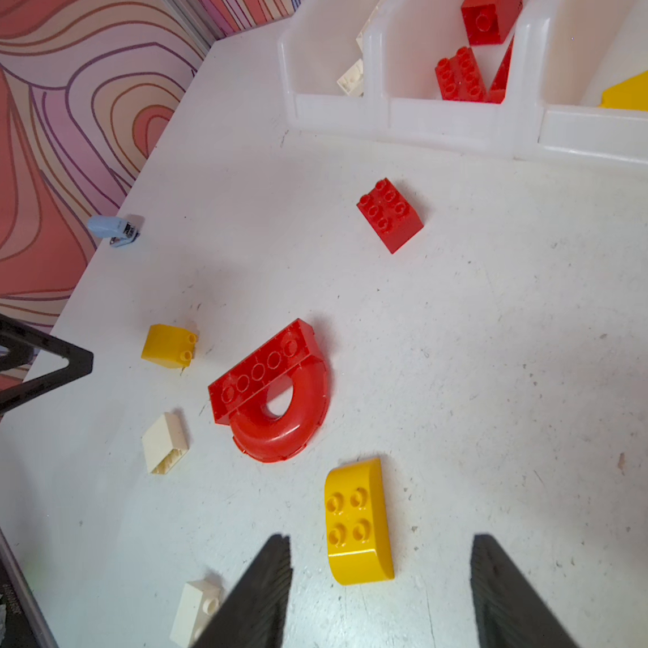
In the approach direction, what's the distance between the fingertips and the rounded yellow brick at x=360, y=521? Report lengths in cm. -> 9.0cm
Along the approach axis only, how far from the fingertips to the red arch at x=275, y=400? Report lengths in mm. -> 192mm
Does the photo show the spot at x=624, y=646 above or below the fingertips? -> Below
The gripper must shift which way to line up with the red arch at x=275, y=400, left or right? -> Left
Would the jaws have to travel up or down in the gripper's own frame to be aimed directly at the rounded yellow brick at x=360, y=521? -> Down
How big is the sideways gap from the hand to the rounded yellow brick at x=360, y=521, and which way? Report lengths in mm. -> Left by 11mm
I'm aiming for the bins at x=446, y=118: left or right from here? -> Right
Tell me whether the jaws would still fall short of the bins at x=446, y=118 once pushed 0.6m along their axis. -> No
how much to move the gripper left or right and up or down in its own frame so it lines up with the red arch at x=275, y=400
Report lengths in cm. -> Left by 8.4cm, down by 9.0cm
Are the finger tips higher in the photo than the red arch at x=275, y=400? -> No
